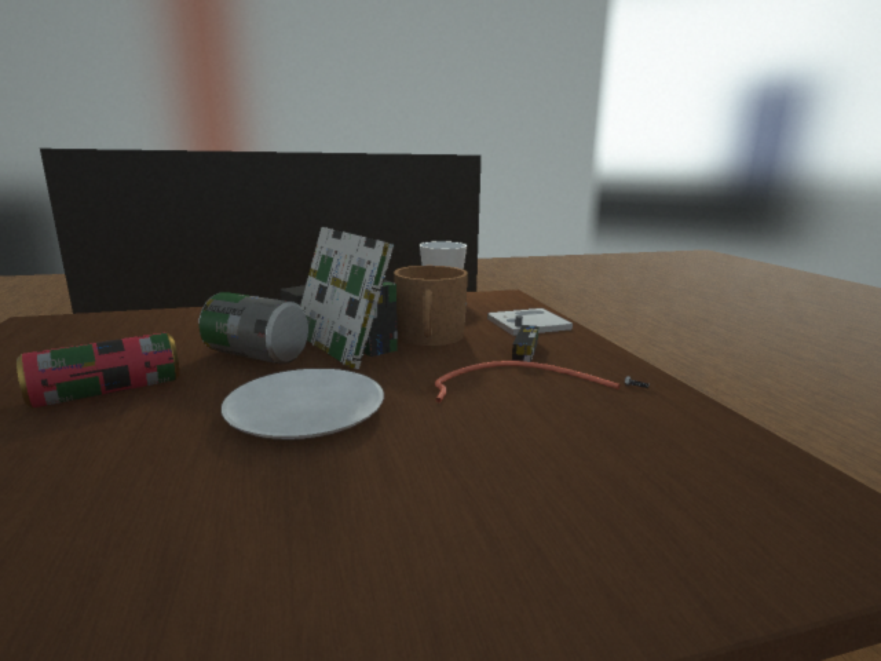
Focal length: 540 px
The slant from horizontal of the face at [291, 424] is 0°.
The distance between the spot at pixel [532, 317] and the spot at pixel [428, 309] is 21.4 centimeters.
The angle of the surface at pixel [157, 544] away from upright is 90°.
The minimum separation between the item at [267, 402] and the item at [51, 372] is 8.2 centimeters.
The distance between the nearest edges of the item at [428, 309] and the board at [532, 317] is 6.2 centimeters.
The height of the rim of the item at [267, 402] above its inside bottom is 1.1 centimeters.
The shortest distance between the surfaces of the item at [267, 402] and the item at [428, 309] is 12.3 centimeters.
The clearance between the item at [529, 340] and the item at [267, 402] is 18.2 centimeters.
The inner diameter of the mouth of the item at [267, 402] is 14.3 centimeters.
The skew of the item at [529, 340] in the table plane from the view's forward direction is 16°.
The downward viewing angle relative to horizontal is 18°.
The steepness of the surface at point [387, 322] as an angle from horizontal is 90°.
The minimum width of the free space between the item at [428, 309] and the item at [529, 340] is 7.8 centimeters.
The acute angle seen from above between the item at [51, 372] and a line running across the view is 35°.
